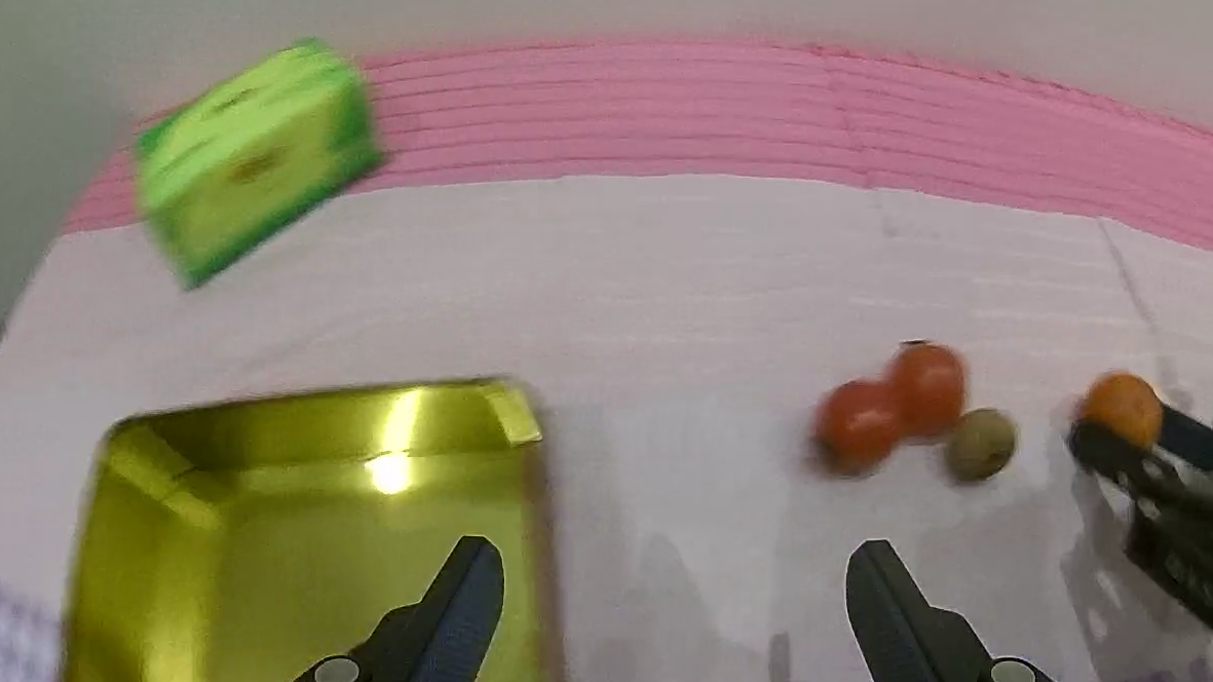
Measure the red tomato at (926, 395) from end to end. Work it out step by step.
Physical size ≈ 3.4 cm
Edge pixels: (926, 342), (926, 436)
Size in pixels = 436 - 342 = 94 px
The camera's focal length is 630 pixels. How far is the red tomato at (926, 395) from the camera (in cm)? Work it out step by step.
Distance = focal length * physical size / size in pixels = 630 * 3.4 / 94 = 22.8 cm
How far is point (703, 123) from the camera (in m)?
0.325
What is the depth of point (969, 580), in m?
0.197
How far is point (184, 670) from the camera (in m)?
0.162
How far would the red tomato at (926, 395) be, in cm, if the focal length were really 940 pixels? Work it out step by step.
Distance = focal length * physical size / size in pixels = 940 * 3.4 / 94 = 34.0 cm
